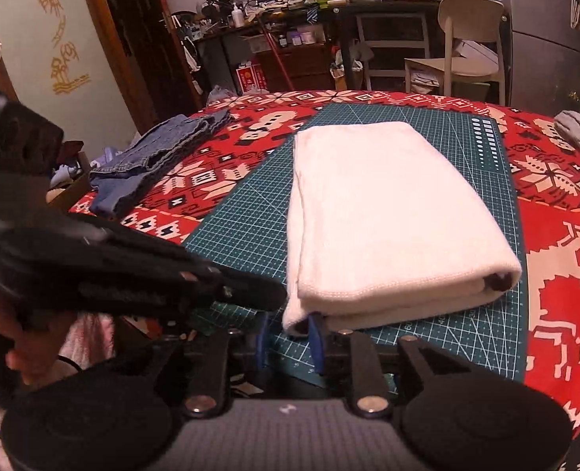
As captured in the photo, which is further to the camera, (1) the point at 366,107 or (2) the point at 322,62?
(2) the point at 322,62

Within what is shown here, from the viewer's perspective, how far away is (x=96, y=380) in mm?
52

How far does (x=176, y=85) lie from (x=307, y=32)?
124.0 cm

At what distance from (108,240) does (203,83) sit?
2279mm

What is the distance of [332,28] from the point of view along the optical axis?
1514 millimetres

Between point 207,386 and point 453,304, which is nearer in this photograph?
point 207,386

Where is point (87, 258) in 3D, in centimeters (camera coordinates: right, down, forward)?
(-7.5, 0.8, 8.9)

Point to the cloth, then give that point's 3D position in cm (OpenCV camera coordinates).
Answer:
(385, 220), at (5.5, -0.9, 16.4)

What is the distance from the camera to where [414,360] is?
7.0 cm

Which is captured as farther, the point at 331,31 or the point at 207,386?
the point at 331,31

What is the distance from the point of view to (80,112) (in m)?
1.26

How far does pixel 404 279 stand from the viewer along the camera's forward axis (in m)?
0.14

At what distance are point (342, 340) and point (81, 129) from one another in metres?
1.83

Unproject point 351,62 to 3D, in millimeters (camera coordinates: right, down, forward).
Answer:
(360, -1015, 1468)

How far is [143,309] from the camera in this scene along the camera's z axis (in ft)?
0.33

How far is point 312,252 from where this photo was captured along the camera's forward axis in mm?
160

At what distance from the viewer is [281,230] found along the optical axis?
0.26m

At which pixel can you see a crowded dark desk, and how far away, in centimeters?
(338, 11), 123.1 centimeters

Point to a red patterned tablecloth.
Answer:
(566, 263)

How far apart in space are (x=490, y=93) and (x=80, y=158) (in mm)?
2089
